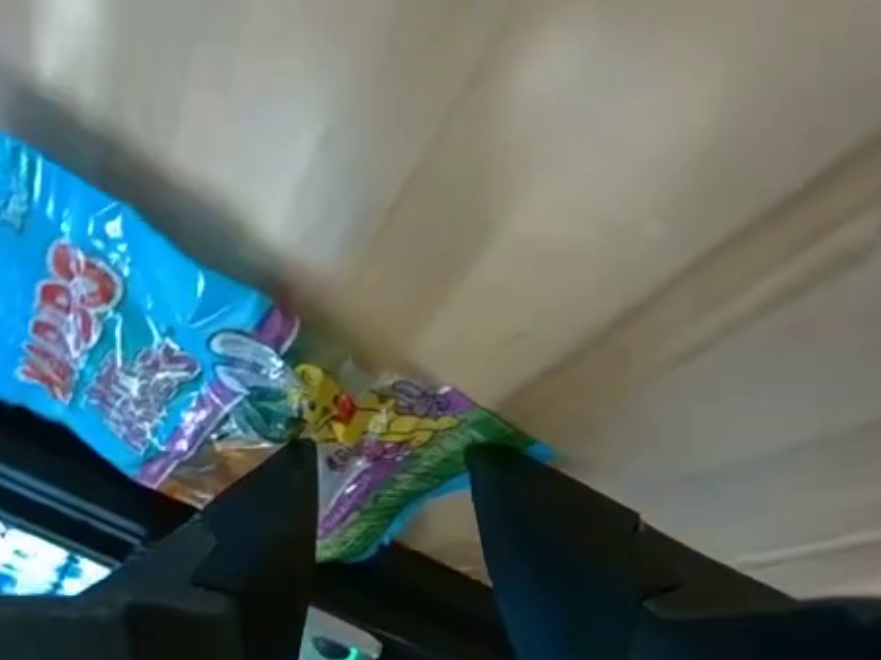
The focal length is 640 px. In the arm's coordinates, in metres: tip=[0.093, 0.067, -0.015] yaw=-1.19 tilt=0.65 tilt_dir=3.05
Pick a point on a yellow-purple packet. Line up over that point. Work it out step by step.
Yellow-purple packet: at (394, 441)
Spot straight below the gripper: (412, 460)
Gap right in the picture ≈ -0.004 m
Gap up in the picture ≈ 0.005 m
Picture right, in the arm's axes = (cos(yaw), sin(yaw)) = (cos(-1.19), sin(-1.19)) = (0.372, -0.928)
Picture up, in the arm's axes = (-sin(yaw), cos(yaw)) = (0.928, 0.372)
Move = gap right × picture right + gap up × picture up = -0.004 × (0.372, -0.928) + 0.005 × (0.928, 0.372) = (0.003, 0.006) m
New position = tip + move = (0.093, 0.067) + (0.003, 0.006) = (0.096, 0.073) m
Length of the move = √(0.003² + 0.006²) = 0.007 m
Lined up already (within 0.02 m)? 0.007 < 0.02, so yes
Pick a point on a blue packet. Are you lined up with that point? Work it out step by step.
Blue packet: at (102, 335)
Spot straight below the gripper: (412, 460)
Gap right in the picture ≈ -0.051 m
Gap up in the picture ≈ 0.020 m
Picture right, in the arm's axes = (cos(yaw), sin(yaw)) = (cos(-1.19), sin(-1.19)) = (0.372, -0.928)
Picture up, in the arm's axes = (-sin(yaw), cos(yaw)) = (0.928, 0.372)
Move = gap right × picture right + gap up × picture up = -0.051 × (0.372, -0.928) + 0.020 × (0.928, 0.372) = (0.000, 0.055) m
New position = tip + move = (0.093, 0.067) + (0.000, 0.055) = (0.093, 0.122) m
Length of the move = √(0.000² + 0.055²) = 0.055 m
Lined up (within 0.02 m)? 0.055 ≥ 0.02, so no
